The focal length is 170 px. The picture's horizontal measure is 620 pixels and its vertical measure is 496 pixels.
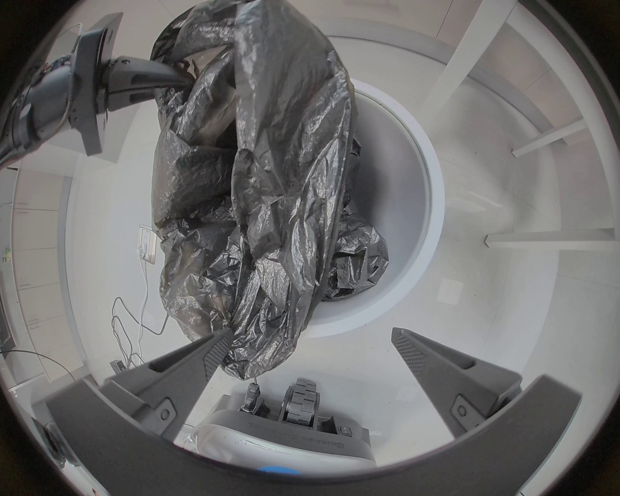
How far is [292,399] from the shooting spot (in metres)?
0.27

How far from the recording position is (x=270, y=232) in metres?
0.08

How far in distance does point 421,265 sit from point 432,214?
3.7cm

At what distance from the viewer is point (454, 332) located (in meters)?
0.34

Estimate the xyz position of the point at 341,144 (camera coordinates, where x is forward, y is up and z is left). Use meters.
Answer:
(0.072, 0.050, -0.015)

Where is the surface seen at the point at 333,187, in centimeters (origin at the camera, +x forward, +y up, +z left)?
(7.7, 2.9, -1.2)

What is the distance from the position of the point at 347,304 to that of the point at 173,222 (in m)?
0.17

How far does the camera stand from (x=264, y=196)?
0.08m

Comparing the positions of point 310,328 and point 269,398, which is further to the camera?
point 269,398

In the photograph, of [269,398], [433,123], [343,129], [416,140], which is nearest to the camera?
[343,129]

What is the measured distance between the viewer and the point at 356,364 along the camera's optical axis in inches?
14.52

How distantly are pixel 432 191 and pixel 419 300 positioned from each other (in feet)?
1.12

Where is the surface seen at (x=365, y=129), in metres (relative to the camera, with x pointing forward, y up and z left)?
(0.137, 0.116, -0.054)

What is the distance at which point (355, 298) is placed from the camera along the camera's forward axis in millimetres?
135

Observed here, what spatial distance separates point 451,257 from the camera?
331mm

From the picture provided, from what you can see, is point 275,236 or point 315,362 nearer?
point 275,236

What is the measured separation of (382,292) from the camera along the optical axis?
114 millimetres

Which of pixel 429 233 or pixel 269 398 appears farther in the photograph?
pixel 269 398

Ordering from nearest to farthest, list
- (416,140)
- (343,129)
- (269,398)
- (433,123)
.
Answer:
1. (343,129)
2. (416,140)
3. (433,123)
4. (269,398)

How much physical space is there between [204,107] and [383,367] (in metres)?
0.56

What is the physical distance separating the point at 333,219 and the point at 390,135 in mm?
107

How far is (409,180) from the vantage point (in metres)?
0.12

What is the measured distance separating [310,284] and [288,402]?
365 millimetres
